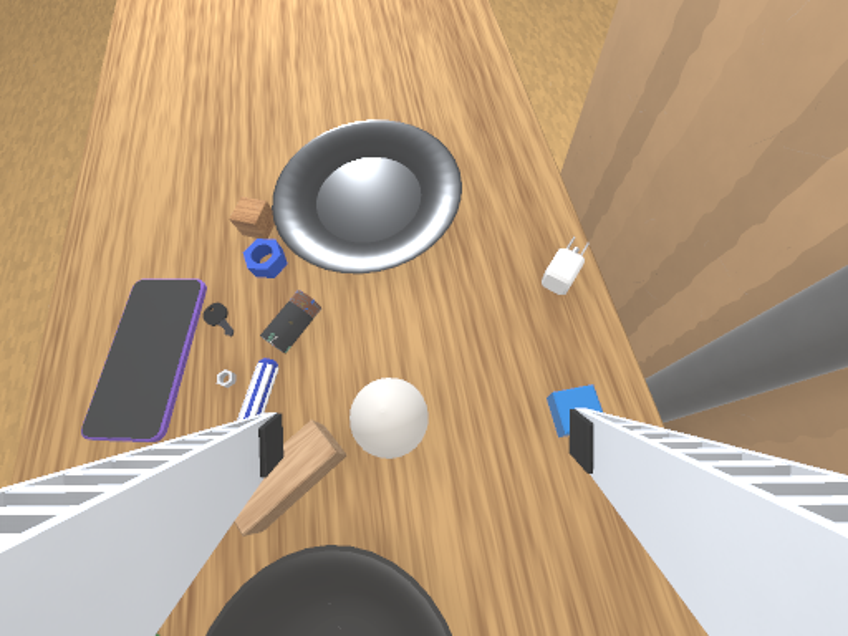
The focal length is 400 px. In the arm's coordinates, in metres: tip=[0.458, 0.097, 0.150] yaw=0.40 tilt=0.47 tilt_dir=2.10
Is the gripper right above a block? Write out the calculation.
Block: at (572, 399)
Going straight down, the gripper lands at: (442, 462)
Gap right in the picture ~ 0.096 m
Gap up in the picture ~ 0.040 m
Picture right, in the arm's axes = (cos(yaw), sin(yaw)) = (cos(0.40), sin(0.40)) = (0.921, 0.389)
Picture up, in the arm's axes = (-sin(yaw), cos(yaw)) = (-0.389, 0.921)
Move = gap right * picture right + gap up * picture up = 0.096 * (0.921, 0.389) + 0.040 * (-0.389, 0.921) = (0.073, 0.074) m
New position = tip + move = (0.458, 0.097) + (0.073, 0.074) = (0.531, 0.171) m
Length of the move = sqrt(0.073**2 + 0.074**2) = 0.104 m
Lined up (within 0.02 m)? 0.104 >= 0.02, so no
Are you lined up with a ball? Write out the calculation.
Ball: at (388, 418)
Going straight down, the gripper lands at: (442, 462)
Gap right in the picture ~ -0.034 m
Gap up in the picture ~ 0.025 m
Picture right, in the arm's axes = (cos(yaw), sin(yaw)) = (cos(0.40), sin(0.40)) = (0.921, 0.389)
Picture up, in the arm's axes = (-sin(yaw), cos(yaw)) = (-0.389, 0.921)
Move = gap right * picture right + gap up * picture up = -0.034 * (0.921, 0.389) + 0.025 * (-0.389, 0.921) = (-0.041, 0.010) m
New position = tip + move = (0.458, 0.097) + (-0.041, 0.010) = (0.417, 0.107) m
Length of the move = sqrt((-0.041)**2 + 0.010**2) = 0.042 m
Lined up (within 0.02 m)? 0.042 >= 0.02, so no
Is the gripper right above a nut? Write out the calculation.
Nut: at (231, 380)
Going straight down, the gripper lands at: (442, 462)
Gap right in the picture ~ -0.175 m
Gap up in the picture ~ 0.067 m
Picture right, in the arm's axes = (cos(yaw), sin(yaw)) = (cos(0.40), sin(0.40)) = (0.921, 0.389)
Picture up, in the arm's axes = (-sin(yaw), cos(yaw)) = (-0.389, 0.921)
Move = gap right * picture right + gap up * picture up = -0.175 * (0.921, 0.389) + 0.067 * (-0.389, 0.921) = (-0.187, -0.006) m
New position = tip + move = (0.458, 0.097) + (-0.187, -0.006) = (0.271, 0.091) m
Length of the move = sqrt((-0.187)**2 + (-0.006)**2) = 0.187 m
Lined up (within 0.02 m)? 0.187 >= 0.02, so no
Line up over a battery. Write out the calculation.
Battery: at (292, 322)
Going straight down, the gripper lands at: (442, 462)
Gap right in the picture ~ -0.120 m
Gap up in the picture ~ 0.111 m
Picture right, in the arm's axes = (cos(yaw), sin(yaw)) = (cos(0.40), sin(0.40)) = (0.921, 0.389)
Picture up, in the arm's axes = (-sin(yaw), cos(yaw)) = (-0.389, 0.921)
Move = gap right * picture right + gap up * picture up = -0.120 * (0.921, 0.389) + 0.111 * (-0.389, 0.921) = (-0.154, 0.056) m
New position = tip + move = (0.458, 0.097) + (-0.154, 0.056) = (0.304, 0.153) m
Length of the move = sqrt((-0.154)**2 + 0.056**2) = 0.164 m
Lined up to begin with (within 0.02 m)? 0.164 >= 0.02, so no
